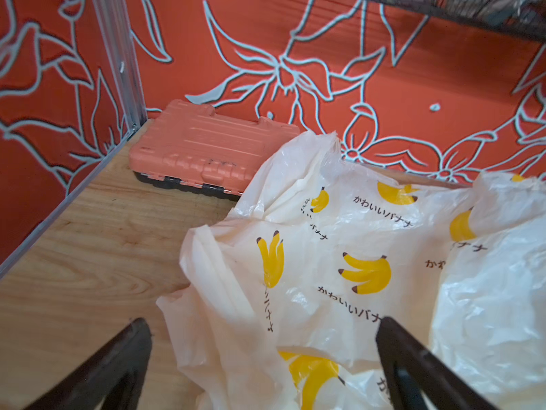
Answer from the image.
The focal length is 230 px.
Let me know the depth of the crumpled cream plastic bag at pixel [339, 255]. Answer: It's 29.0 centimeters away.
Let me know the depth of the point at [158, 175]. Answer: It's 33.2 centimeters away.
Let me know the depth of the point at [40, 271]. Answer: It's 25.8 centimeters away.
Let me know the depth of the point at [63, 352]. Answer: It's 21.7 centimeters away.
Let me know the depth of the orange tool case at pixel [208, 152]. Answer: It's 35.2 centimeters away.
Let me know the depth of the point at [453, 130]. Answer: It's 49.1 centimeters away.
